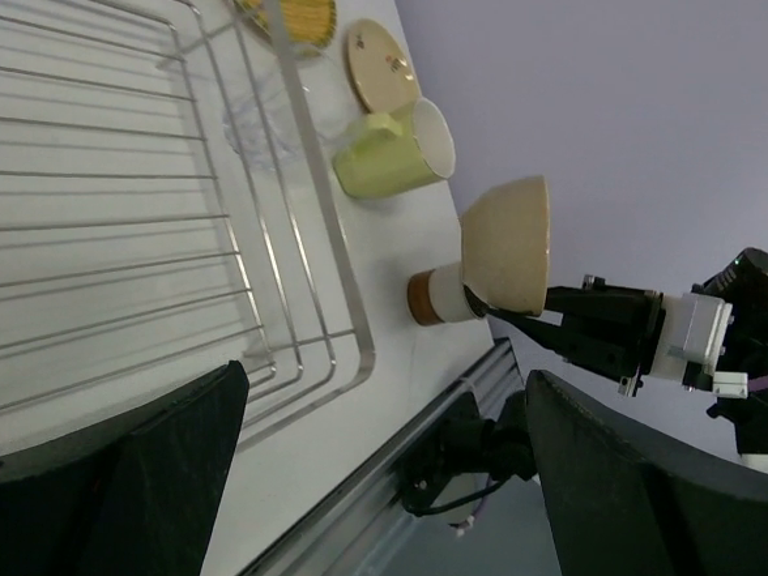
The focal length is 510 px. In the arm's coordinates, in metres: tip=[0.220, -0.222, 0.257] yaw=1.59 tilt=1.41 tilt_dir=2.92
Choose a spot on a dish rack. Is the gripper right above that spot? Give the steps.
Dish rack: at (154, 260)
Spot straight below the gripper: (25, 443)
Gap right in the image ~ 0.044 m
Gap up in the image ~ 0.134 m
Image right, in the arm's axes = (cos(yaw), sin(yaw)) = (cos(1.59), sin(1.59)) = (-0.019, 1.000)
Image up, in the arm's axes = (-sin(yaw), cos(yaw)) = (-1.000, -0.019)
Move = gap right * image right + gap up * image up = 0.044 * (-0.019, 1.000) + 0.134 * (-1.000, -0.019) = (-0.135, 0.041) m
Goal = tip + move = (0.220, -0.222) + (-0.135, 0.041) = (0.085, -0.181) m
Distance to move = sqrt((-0.135)**2 + 0.041**2) = 0.141 m
Lined up (within 0.02 m)? 0.141 >= 0.02, so no
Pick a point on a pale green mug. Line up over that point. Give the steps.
Pale green mug: at (399, 150)
Spot straight below the gripper: (25, 443)
Gap right in the image ~ 0.203 m
Gap up in the image ~ 0.300 m
Image right, in the arm's axes = (cos(yaw), sin(yaw)) = (cos(1.59), sin(1.59)) = (-0.019, 1.000)
Image up, in the arm's axes = (-sin(yaw), cos(yaw)) = (-1.000, -0.019)
Move = gap right * image right + gap up * image up = 0.203 * (-0.019, 1.000) + 0.300 * (-1.000, -0.019) = (-0.304, 0.197) m
Goal = tip + move = (0.220, -0.222) + (-0.304, 0.197) = (-0.084, -0.025) m
Distance to move = sqrt((-0.304)**2 + 0.197**2) = 0.362 m
Already lined up (within 0.02 m)? 0.362 >= 0.02, so no
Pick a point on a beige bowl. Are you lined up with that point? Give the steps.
Beige bowl: at (506, 222)
Spot straight below the gripper: (25, 443)
Gap right in the image ~ 0.192 m
Gap up in the image ~ 0.173 m
Image right, in the arm's axes = (cos(yaw), sin(yaw)) = (cos(1.59), sin(1.59)) = (-0.019, 1.000)
Image up, in the arm's axes = (-sin(yaw), cos(yaw)) = (-1.000, -0.019)
Move = gap right * image right + gap up * image up = 0.192 * (-0.019, 1.000) + 0.173 * (-1.000, -0.019) = (-0.177, 0.189) m
Goal = tip + move = (0.220, -0.222) + (-0.177, 0.189) = (0.043, -0.033) m
Distance to move = sqrt((-0.177)**2 + 0.189**2) = 0.259 m
Lined up (within 0.02 m)? 0.259 >= 0.02, so no
